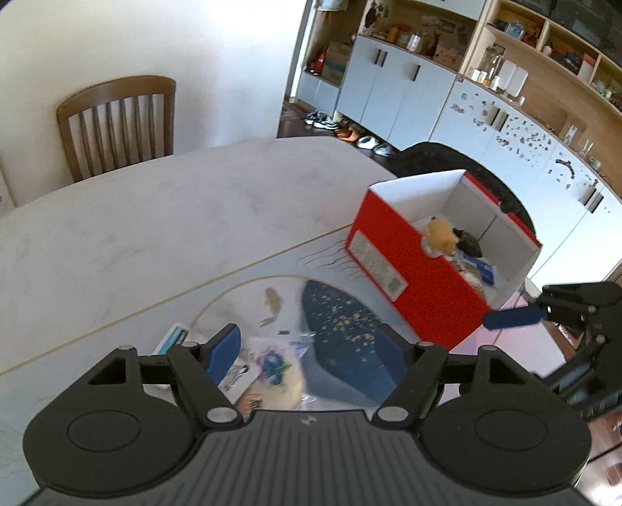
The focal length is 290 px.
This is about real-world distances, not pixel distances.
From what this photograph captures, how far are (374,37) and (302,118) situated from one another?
3.593ft

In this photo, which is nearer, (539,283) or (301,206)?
(301,206)

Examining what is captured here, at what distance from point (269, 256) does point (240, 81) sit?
40.92 inches

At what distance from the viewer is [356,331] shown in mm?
334

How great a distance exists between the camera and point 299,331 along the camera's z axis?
319mm

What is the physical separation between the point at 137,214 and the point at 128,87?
74.4cm

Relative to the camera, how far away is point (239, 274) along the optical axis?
1.150 ft

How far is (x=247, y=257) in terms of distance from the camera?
1.222ft

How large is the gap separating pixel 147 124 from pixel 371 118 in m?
1.928

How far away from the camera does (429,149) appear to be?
0.803 metres

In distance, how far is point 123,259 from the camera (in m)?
0.321

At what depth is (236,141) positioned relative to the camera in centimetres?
128.0

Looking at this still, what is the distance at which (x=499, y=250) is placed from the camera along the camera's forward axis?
466mm

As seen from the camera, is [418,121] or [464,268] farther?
[418,121]

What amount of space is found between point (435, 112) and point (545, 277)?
4.694ft

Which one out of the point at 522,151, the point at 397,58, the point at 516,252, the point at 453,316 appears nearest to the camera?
the point at 453,316

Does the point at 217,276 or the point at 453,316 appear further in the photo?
the point at 217,276

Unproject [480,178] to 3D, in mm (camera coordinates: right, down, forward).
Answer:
(509, -240, 722)

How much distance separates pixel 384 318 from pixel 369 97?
2.383 metres

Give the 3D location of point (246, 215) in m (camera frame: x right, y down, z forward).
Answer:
(-0.090, -0.067, 0.426)

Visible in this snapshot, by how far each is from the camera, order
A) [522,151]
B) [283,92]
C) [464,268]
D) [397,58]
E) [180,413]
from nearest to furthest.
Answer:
[180,413]
[464,268]
[283,92]
[522,151]
[397,58]

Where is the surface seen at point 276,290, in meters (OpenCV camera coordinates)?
(-0.037, 0.037, 0.349)

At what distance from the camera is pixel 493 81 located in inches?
59.01
